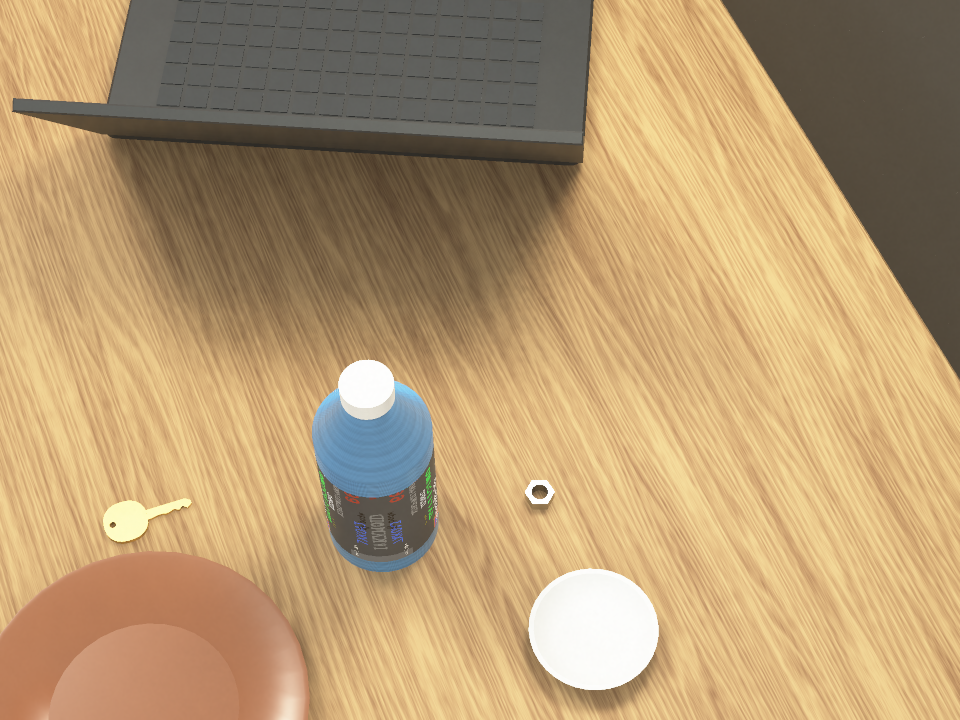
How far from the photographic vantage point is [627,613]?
44.27 inches

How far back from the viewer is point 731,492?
1170 millimetres

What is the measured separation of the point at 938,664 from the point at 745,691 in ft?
0.380

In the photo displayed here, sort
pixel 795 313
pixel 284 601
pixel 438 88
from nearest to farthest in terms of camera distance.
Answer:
1. pixel 284 601
2. pixel 795 313
3. pixel 438 88

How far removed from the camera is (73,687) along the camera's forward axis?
1106 mm

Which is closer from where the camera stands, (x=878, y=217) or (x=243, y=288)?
(x=243, y=288)

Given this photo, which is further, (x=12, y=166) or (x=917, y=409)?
(x=12, y=166)

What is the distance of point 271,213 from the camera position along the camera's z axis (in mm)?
1279

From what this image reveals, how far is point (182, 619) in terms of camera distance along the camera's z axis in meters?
1.124

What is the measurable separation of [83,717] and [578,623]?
0.295 meters

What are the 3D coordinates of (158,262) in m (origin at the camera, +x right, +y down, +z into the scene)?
(-0.215, -0.065, 1.260)

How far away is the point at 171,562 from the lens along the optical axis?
1.133 m

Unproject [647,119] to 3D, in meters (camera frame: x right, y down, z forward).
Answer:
(0.117, -0.168, 1.316)

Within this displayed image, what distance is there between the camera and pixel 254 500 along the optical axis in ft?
3.839

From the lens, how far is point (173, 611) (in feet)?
3.693

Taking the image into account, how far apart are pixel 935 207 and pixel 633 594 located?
48.2 cm

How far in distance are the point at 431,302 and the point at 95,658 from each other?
317 millimetres
